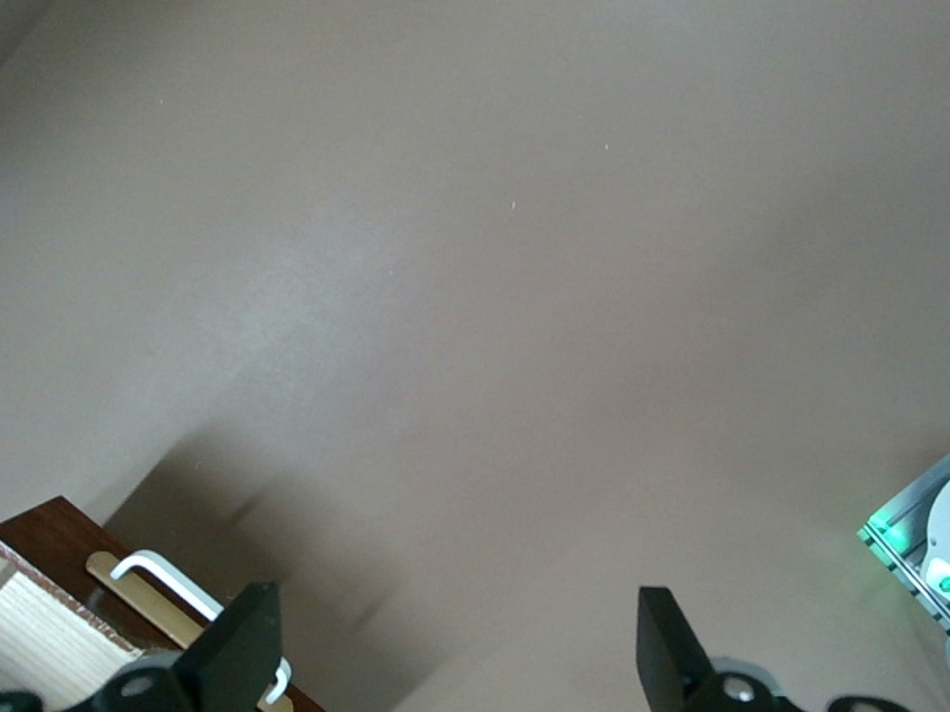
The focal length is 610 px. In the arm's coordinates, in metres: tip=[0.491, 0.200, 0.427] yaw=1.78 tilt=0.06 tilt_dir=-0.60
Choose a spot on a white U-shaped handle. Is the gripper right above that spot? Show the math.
White U-shaped handle: pixel (148, 559)
Going straight down, the gripper lands at: (510, 366)
Offset right in the picture ≈ -0.296 m
Offset up in the picture ≈ -0.138 m
Picture right, in the arm's axes = (cos(yaw), sin(yaw)) = (cos(1.78), sin(1.78)) = (-0.208, 0.978)
Picture up, in the arm's axes = (-sin(yaw), cos(yaw)) = (-0.978, -0.208)
Move = offset right · picture right + offset up · picture up = -0.296 · (-0.208, 0.978) + (-0.138) · (-0.978, -0.208) = (0.197, -0.261) m
Goal = tip + move = (0.491, 0.200) + (0.197, -0.261) = (0.688, -0.061) m
Length of the move = √(0.197² + (-0.261)²) = 0.327 m
Lined up (within 0.02 m)? 0.327 ≥ 0.02, so no
